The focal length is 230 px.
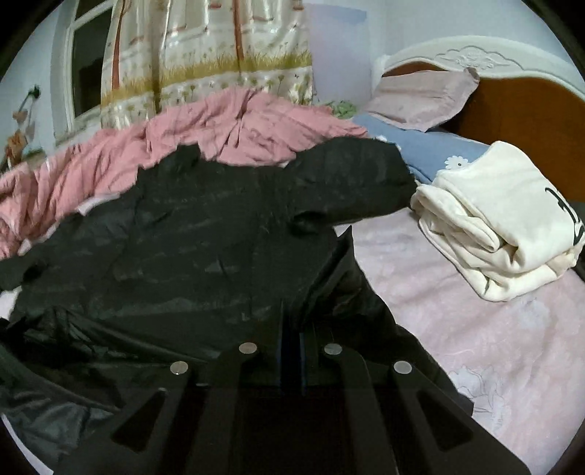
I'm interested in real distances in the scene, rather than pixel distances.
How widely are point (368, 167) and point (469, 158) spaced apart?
0.920ft

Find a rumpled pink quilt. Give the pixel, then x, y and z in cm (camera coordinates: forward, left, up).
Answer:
(219, 124), at (56.0, 20.8, 35.3)

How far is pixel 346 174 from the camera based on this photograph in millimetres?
276

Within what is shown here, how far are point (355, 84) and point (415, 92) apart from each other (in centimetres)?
59.1

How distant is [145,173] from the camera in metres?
0.331

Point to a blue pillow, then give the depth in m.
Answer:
[421,146], 0.428 m

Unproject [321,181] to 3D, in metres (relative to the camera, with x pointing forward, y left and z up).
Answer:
(0.273, -0.037, 0.081)

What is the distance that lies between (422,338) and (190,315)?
18.1 centimetres

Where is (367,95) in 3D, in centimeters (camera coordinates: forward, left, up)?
(107.9, -45.6, 91.5)

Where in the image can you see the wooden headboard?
(530, 99)

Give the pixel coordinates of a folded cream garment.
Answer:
[493, 219]

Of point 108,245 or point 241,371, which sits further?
point 108,245

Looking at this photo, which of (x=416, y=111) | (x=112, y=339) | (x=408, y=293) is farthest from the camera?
(x=416, y=111)

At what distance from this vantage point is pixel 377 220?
0.941 ft

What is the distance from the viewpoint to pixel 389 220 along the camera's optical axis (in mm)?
286

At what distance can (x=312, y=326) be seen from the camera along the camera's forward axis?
0.099m

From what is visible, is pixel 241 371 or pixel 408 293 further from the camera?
pixel 408 293

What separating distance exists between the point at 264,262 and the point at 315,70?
1.254 metres

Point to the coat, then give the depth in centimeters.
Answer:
(201, 238), 23.7 centimeters

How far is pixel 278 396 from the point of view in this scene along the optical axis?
61mm

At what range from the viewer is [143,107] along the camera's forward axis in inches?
30.88

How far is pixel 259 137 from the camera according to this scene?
19.09 inches
